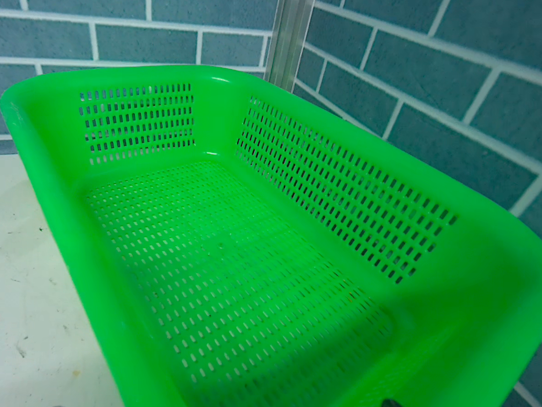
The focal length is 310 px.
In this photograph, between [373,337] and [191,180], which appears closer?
[373,337]

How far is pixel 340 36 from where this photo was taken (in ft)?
1.306

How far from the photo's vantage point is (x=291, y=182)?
34.1 centimetres

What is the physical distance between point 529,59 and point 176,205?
0.933ft

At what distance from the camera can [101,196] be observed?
0.289m

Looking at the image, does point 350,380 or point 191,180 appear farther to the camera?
point 191,180

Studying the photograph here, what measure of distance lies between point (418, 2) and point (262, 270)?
0.258m

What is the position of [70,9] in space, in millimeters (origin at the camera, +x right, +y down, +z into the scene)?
(-215, -194, 320)

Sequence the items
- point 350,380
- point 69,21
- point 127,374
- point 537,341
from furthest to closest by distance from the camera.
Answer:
point 69,21, point 350,380, point 537,341, point 127,374

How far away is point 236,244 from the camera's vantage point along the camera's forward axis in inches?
11.42

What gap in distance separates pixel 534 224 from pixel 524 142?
53mm

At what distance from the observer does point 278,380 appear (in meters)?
0.198

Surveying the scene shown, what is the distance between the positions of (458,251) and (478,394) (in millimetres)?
127

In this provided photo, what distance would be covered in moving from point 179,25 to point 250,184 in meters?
0.205

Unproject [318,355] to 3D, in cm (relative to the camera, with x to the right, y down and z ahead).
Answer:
(3.3, 10.3, 22.3)

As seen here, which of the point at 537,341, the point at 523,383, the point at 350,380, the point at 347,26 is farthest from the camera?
the point at 347,26

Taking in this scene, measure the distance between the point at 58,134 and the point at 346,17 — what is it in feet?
1.085

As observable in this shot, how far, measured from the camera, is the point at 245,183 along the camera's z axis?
0.369m

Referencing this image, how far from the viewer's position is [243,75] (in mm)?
366

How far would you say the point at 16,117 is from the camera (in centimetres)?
20.2

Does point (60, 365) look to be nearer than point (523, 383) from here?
Yes

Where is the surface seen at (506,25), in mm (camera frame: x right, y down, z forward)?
(157, -112, 259)

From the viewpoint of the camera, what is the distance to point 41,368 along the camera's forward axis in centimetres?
16.5
